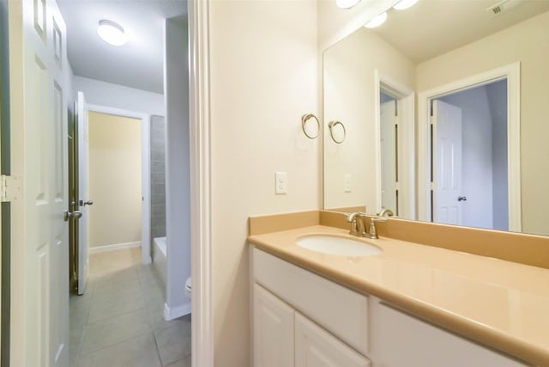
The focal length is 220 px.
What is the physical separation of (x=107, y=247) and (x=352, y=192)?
12.9 feet

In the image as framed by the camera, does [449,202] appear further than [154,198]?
No

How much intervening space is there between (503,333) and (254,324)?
35.2 inches

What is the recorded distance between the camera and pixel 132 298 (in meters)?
2.00

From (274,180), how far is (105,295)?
2.11m

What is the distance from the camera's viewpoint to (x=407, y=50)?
1.05m

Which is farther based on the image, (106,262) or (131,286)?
(106,262)

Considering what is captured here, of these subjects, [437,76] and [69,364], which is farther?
[69,364]

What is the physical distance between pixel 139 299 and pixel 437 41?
2.79 m

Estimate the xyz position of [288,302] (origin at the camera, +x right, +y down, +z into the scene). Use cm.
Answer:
(5, 44, 80)

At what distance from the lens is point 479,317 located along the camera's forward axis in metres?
0.40

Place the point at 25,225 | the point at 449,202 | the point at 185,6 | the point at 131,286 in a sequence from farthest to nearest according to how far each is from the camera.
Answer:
the point at 131,286
the point at 185,6
the point at 449,202
the point at 25,225

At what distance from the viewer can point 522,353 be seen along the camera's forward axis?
1.11 feet

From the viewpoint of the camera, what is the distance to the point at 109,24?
1.76 m

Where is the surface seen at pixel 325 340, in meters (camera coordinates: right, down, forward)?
(0.16, 0.48, 0.66)

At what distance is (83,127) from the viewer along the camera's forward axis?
2039mm

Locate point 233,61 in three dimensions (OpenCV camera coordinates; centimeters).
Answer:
(-19, -58, 103)

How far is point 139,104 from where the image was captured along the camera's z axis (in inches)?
116

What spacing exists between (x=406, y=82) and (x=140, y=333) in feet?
7.47

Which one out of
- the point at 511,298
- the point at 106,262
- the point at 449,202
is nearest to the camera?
the point at 511,298

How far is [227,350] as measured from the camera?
3.32 ft

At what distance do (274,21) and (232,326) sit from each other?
61.5 inches

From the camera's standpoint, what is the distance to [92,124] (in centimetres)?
337
